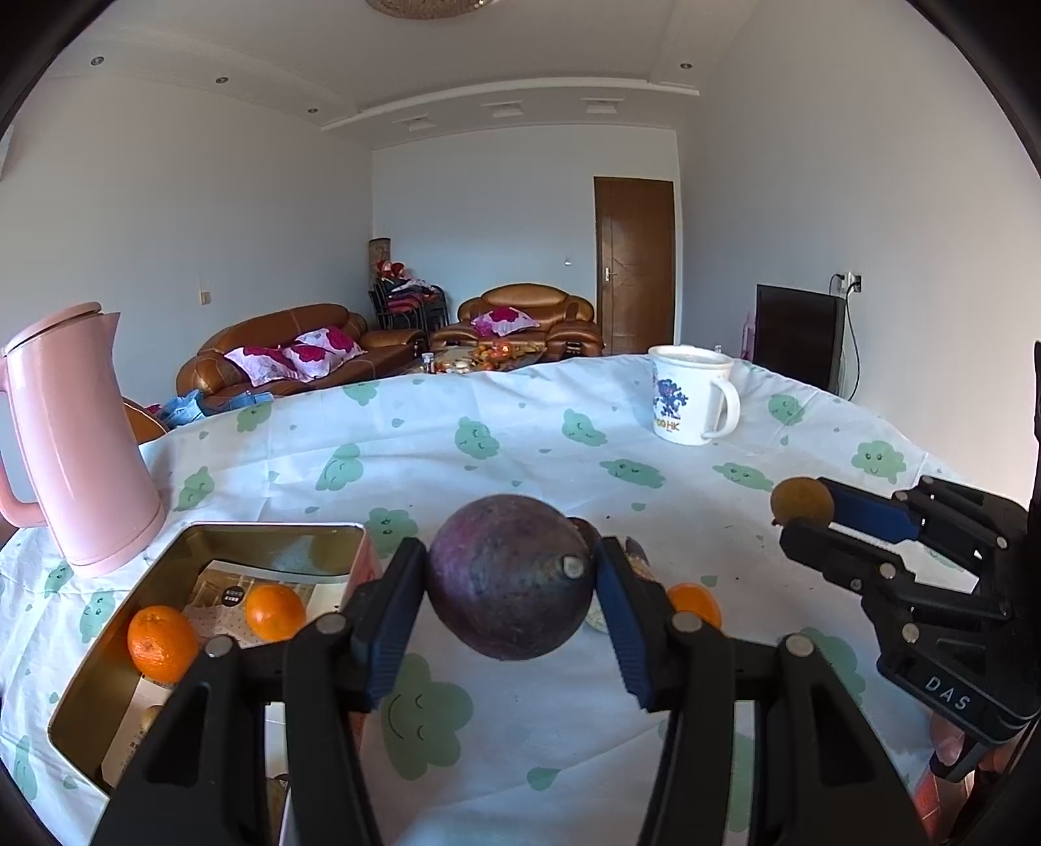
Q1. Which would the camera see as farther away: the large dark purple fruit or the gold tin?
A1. That would be the gold tin.

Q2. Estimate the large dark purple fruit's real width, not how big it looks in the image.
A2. Just about 4.5 cm.

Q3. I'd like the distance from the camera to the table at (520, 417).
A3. The camera is 45.0 cm from the table.

